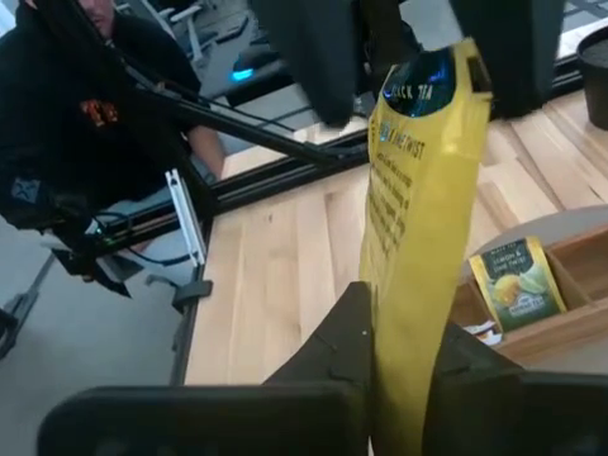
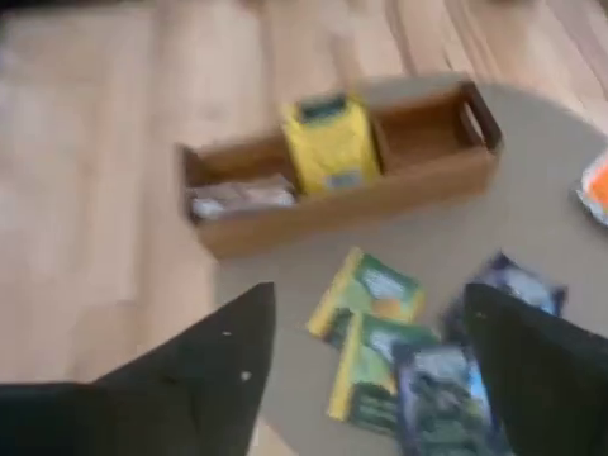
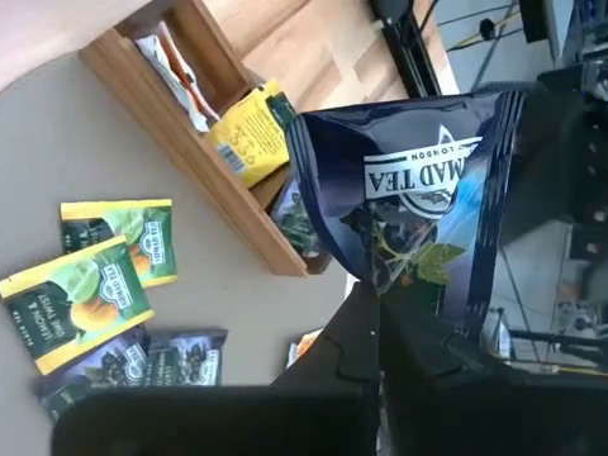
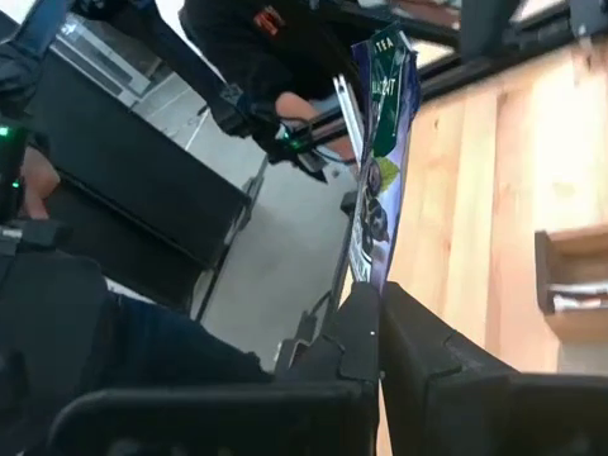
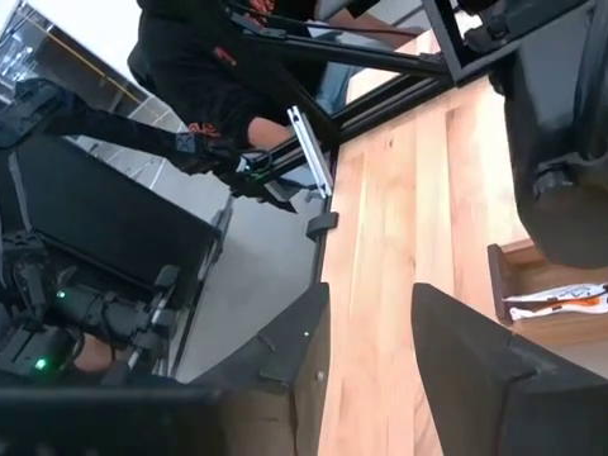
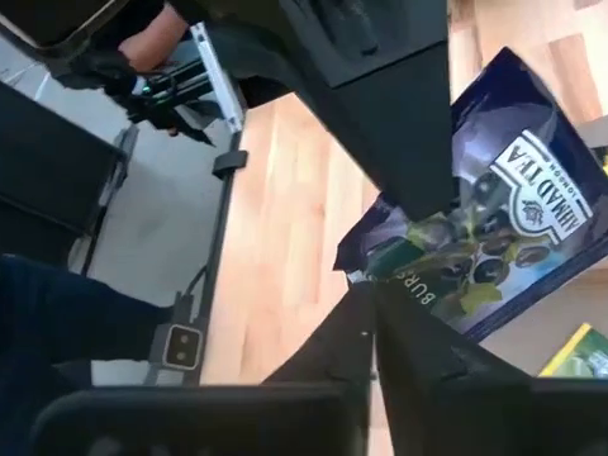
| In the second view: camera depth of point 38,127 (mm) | 455 |
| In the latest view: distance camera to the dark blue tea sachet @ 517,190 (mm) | 101 |
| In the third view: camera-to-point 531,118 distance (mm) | 161 |
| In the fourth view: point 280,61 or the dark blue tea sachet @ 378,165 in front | dark blue tea sachet @ 378,165 |
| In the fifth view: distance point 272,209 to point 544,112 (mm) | 2360 |
